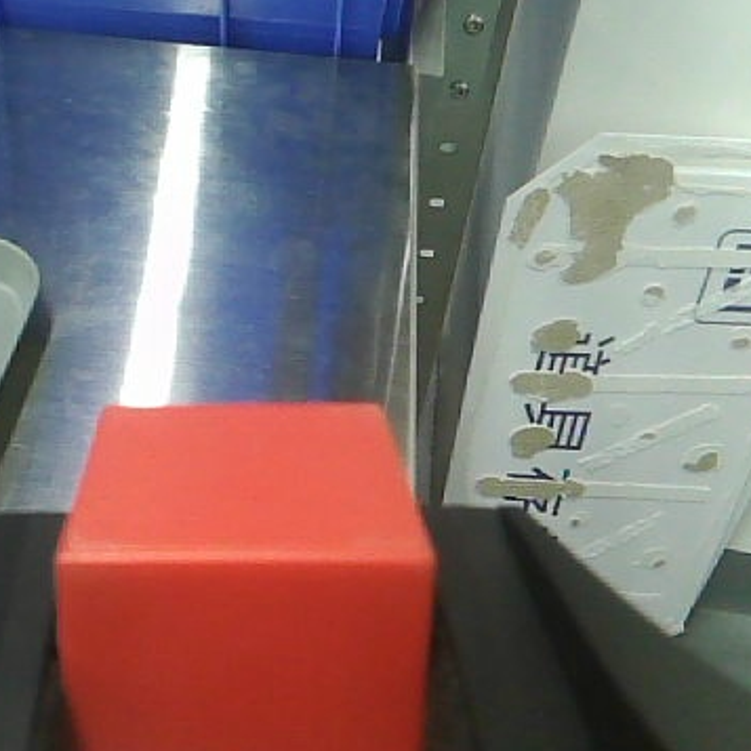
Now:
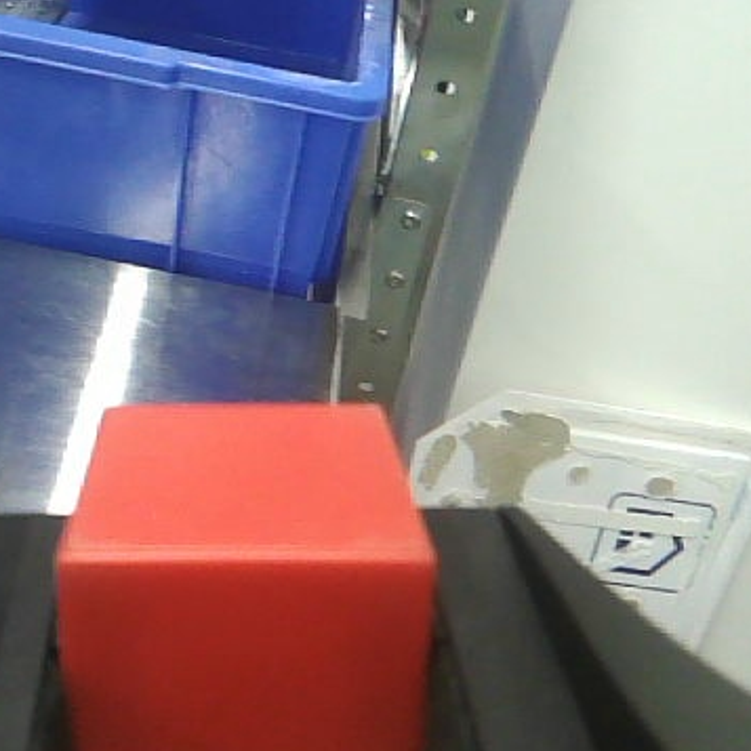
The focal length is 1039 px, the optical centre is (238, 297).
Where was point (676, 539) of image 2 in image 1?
out of view
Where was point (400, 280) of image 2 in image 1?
[480, 25]
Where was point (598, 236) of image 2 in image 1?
out of view
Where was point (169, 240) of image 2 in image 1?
[216, 10]
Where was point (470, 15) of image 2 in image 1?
out of view
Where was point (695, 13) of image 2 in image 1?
out of view
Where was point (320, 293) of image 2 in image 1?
[391, 50]
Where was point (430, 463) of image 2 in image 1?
[521, 221]
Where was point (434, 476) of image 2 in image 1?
[526, 233]
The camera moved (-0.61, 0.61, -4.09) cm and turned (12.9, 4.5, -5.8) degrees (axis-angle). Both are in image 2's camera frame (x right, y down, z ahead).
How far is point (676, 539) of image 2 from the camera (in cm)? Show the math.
Same point in image 1: out of view, so can't triangulate
Depth by eye ≈ 92.3 cm
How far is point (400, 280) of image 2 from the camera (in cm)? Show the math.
Same point in image 1: (480, 25)
Lens distortion: small
Corrected for the turn = (480, 25) rotated by (-12.9, -4.5, 5.8) degrees = (403, 287)
Shift in y = 287 - 280 = 7 px, too small to triangulate
Depth by eye ≈ 74.8 cm
